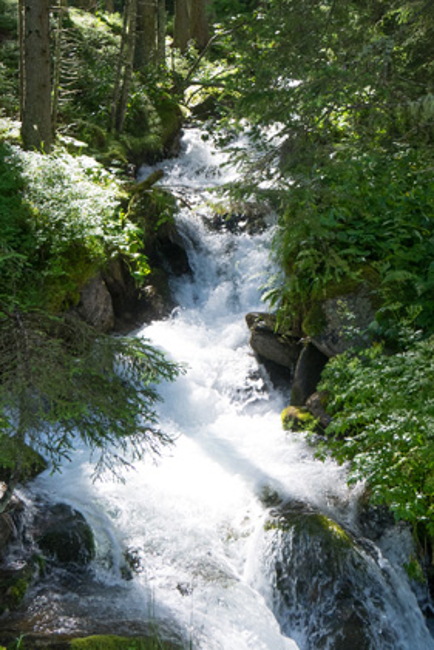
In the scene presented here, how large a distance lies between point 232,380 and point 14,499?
11.9 feet

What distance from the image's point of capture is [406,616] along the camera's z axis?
6978mm

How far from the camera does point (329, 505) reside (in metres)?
8.08

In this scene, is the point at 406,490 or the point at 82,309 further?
the point at 82,309

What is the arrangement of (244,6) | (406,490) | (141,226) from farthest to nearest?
(141,226)
(244,6)
(406,490)

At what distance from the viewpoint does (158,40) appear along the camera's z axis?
61.8ft

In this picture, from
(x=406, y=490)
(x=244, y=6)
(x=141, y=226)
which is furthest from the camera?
(x=141, y=226)

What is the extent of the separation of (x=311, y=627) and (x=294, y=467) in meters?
2.15

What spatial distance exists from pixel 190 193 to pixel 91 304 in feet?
13.0

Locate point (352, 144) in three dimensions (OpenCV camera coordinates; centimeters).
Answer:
(125, -166, 739)

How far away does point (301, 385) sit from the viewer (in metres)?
9.83

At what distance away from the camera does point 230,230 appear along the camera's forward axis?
13344mm

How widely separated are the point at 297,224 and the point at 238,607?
4.06 meters

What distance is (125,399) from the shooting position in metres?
5.83

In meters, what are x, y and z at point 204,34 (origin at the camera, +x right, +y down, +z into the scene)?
(-0.30, -6.95, 19.18)

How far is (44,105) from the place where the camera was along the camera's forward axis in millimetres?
11971

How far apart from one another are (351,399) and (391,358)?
1.83ft

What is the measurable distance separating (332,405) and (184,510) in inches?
71.8

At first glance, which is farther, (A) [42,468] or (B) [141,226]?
(B) [141,226]

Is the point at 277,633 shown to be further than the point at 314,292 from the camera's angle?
No

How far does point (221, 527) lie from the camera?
814 cm

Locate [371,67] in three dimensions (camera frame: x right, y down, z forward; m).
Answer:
(1.21, -2.02, 6.24)

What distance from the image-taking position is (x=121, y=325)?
462 inches
